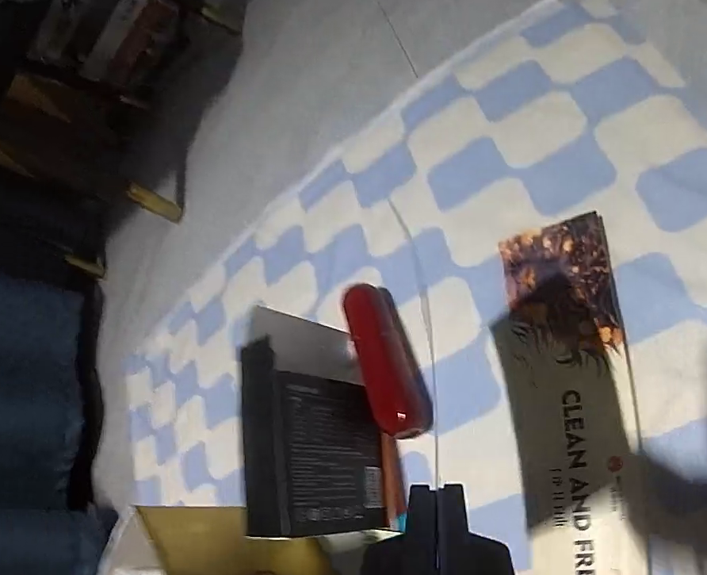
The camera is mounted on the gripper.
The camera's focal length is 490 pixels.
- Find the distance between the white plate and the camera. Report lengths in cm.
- White plate not visible
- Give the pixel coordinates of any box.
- x=315, y=450
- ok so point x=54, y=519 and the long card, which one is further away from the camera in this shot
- Point x=54, y=519
